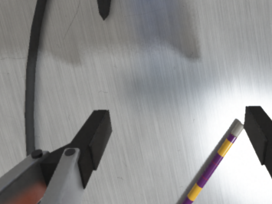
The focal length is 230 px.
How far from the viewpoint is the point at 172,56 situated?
0.199 meters

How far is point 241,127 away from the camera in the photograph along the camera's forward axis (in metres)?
0.198

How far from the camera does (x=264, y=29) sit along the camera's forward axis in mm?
180

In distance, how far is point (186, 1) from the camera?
184 millimetres

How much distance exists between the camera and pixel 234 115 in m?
0.204
